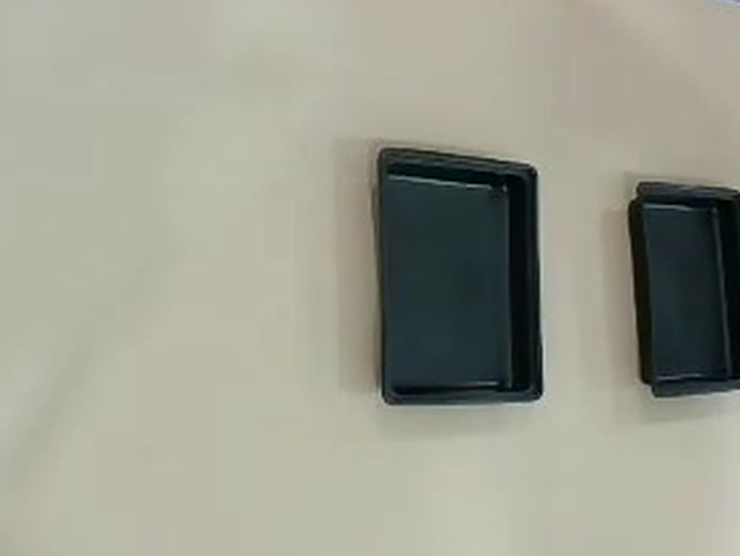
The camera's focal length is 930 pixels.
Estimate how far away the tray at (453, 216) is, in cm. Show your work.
True size ≈ 12.6 cm
Edge pixels: (380, 277), (536, 274)
Size in pixels = √((536 - 380)² + (277 - 274)²) = 156 px
Distance = focal length · true size / size in pixels = 930 · 12.6 / 156 = 75.1 cm
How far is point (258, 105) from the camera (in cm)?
64.5
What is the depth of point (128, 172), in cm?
59.7
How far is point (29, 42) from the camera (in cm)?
55.7
